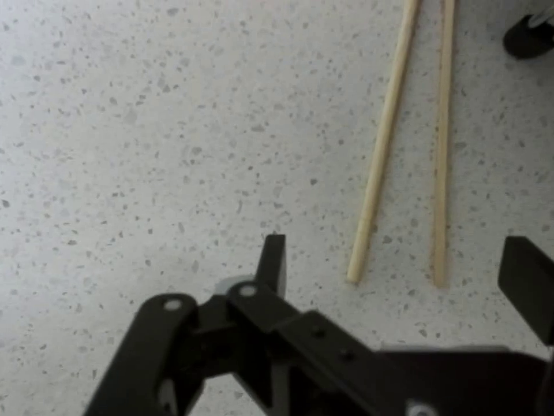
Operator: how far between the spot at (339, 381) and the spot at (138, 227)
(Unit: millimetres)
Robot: It's about 147 mm.
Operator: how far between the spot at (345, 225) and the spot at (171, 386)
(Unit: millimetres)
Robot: It's about 127 mm.
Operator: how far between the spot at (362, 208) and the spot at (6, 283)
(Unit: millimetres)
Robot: It's about 167 mm.
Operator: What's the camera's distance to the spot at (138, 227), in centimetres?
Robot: Its depth is about 20.2 cm.
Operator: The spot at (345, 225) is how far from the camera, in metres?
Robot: 0.199 m.
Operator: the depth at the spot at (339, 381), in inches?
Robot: Somewhere near 3.0 in.
